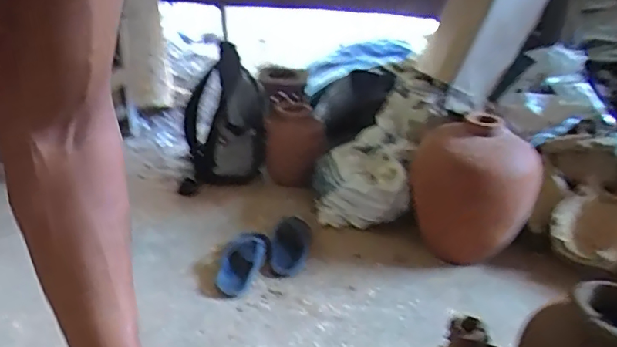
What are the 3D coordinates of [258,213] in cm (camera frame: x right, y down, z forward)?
(-15.3, 12.2, 160.8)

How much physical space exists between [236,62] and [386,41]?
96.6 cm

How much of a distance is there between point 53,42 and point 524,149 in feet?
3.753

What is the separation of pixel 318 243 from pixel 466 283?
393 millimetres

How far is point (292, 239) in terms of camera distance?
1.471 meters

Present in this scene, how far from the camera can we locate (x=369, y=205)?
1.439m

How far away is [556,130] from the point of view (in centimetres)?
145.2

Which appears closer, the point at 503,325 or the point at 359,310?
the point at 503,325

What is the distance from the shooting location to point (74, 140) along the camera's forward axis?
1.257 ft

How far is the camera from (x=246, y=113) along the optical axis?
1603 mm

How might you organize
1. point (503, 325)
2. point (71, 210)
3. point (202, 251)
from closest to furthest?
point (71, 210)
point (503, 325)
point (202, 251)

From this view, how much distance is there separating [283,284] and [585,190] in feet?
2.636

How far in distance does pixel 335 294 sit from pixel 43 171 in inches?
36.92

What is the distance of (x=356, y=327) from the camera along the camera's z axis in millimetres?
1114

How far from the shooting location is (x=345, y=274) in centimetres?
130.6

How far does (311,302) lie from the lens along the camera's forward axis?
120.8cm

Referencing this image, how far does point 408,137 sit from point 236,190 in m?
0.579

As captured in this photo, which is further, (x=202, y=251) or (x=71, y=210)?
(x=202, y=251)

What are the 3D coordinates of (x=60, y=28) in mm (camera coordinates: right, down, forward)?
(-153, -89, 322)

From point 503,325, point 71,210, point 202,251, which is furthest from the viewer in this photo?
point 202,251

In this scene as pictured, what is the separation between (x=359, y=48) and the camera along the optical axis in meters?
2.516

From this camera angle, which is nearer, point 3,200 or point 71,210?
point 71,210

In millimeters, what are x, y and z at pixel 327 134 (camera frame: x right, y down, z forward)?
(65, -133, 1789)
